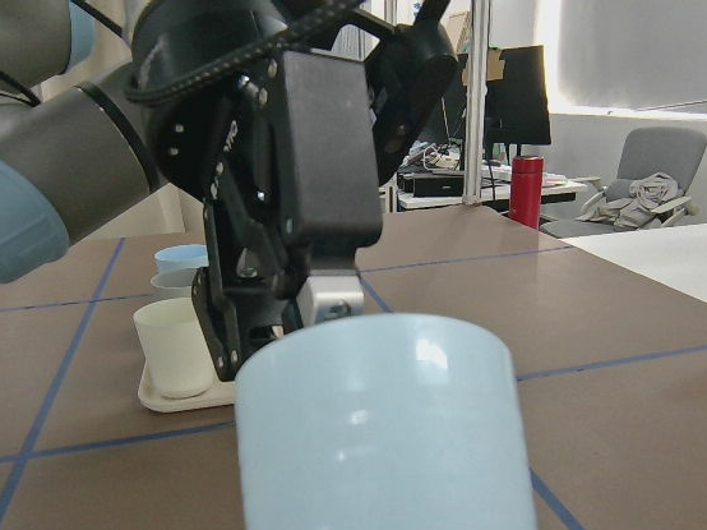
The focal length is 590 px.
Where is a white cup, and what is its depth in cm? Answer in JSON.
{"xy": [386, 466], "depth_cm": 11.6}
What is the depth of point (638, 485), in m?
0.438
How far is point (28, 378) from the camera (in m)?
0.643
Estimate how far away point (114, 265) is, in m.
1.039
